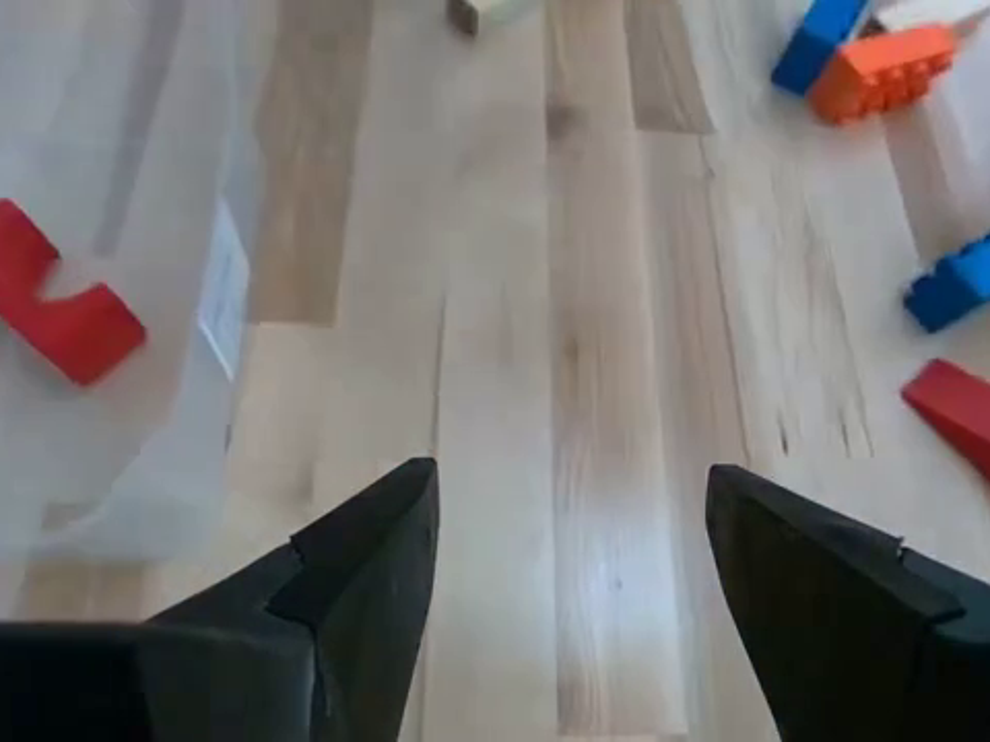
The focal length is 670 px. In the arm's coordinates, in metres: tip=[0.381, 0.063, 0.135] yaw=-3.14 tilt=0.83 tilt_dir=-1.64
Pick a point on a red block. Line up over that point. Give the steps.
Red block: pixel (83, 328)
Spot straight below the gripper: (515, 610)
Error right in the image ~ -0.150 m
Error up in the image ~ 0.083 m
Image right, in the arm's axes = (cos(yaw), sin(yaw)) = (cos(-3.14), sin(-3.14)) = (-1.000, -0.002)
Image up, in the arm's axes = (-sin(yaw), cos(yaw)) = (0.002, -1.000)
Move = error right * image right + error up * image up = -0.150 * (-1.000, -0.002) + 0.083 * (0.002, -1.000) = (0.150, -0.083) m
Goal = tip + move = (0.381, 0.063) + (0.150, -0.083) = (0.531, -0.020) m
Length of the move = sqrt(0.150**2 + (-0.083)**2) = 0.171 m
Lined up to begin with (within 0.02 m)? 0.171 >= 0.02, so no
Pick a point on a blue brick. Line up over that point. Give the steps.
Blue brick: pixel (976, 275)
Spot straight below the gripper: (515, 610)
Error right in the image ~ 0.184 m
Error up in the image ~ 0.128 m
Image right, in the arm's axes = (cos(yaw), sin(yaw)) = (cos(-3.14), sin(-3.14)) = (-1.000, -0.002)
Image up, in the arm's axes = (-sin(yaw), cos(yaw)) = (0.002, -1.000)
Move = error right * image right + error up * image up = 0.184 * (-1.000, -0.002) + 0.128 * (0.002, -1.000) = (-0.184, -0.128) m
Goal = tip + move = (0.381, 0.063) + (-0.184, -0.128) = (0.197, -0.065) m
Length of the move = sqrt((-0.184)**2 + (-0.128)**2) = 0.224 m
Lined up to begin with (within 0.02 m)? 0.224 >= 0.02, so no
